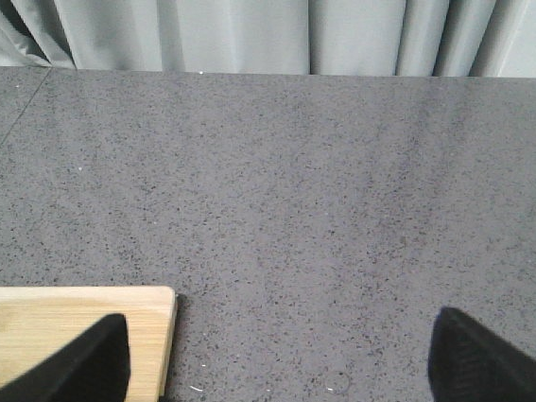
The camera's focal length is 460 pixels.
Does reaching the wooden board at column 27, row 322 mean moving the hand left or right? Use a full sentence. To reach the wooden board at column 27, row 322, the hand has to go left.
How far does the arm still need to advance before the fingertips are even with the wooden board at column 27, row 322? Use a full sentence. Only counting the approach direction, the wooden board at column 27, row 322 is forward of the fingertip plane by 18.1 centimetres.
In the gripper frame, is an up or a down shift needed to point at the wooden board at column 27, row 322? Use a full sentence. In the gripper's own frame, pointing straight at the wooden board at column 27, row 322 requires the gripper to move down.
